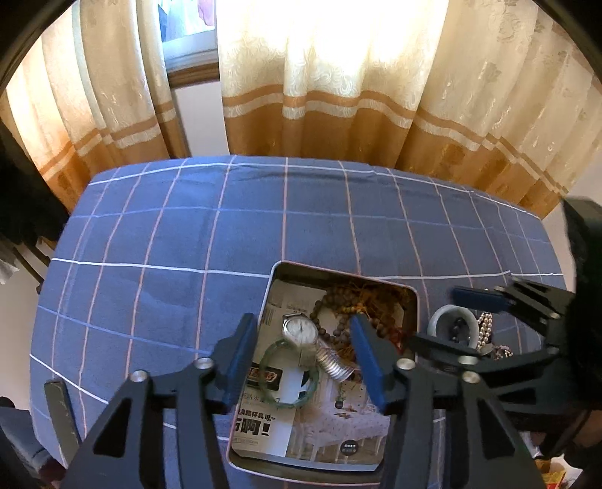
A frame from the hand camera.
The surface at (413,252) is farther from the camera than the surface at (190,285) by 4.8 centimeters.
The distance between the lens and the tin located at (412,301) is 21.8 centimeters.
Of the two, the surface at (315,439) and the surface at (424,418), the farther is the surface at (315,439).
